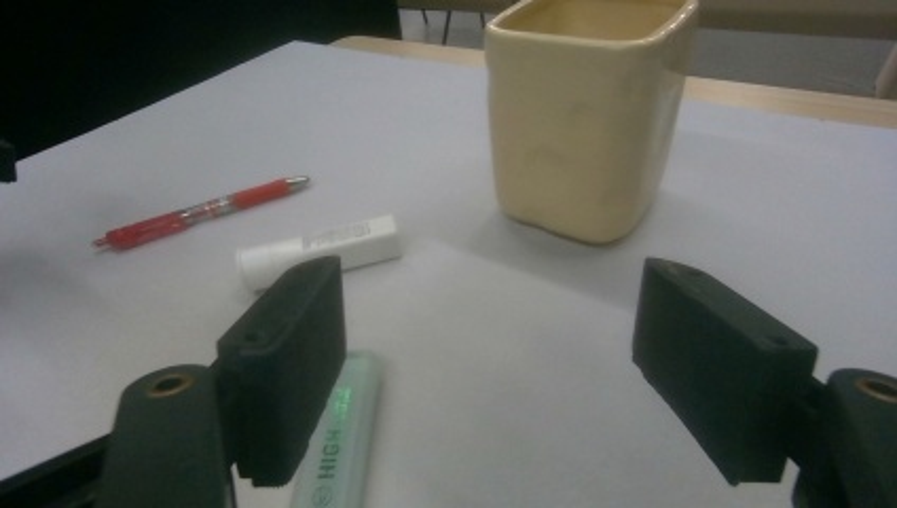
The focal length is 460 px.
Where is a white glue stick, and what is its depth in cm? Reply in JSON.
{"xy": [362, 242], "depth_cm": 25.6}
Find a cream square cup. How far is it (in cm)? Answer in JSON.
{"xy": [587, 58], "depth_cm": 19.1}
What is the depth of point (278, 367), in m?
0.066
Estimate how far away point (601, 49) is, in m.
0.186
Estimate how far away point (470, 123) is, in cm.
38.5
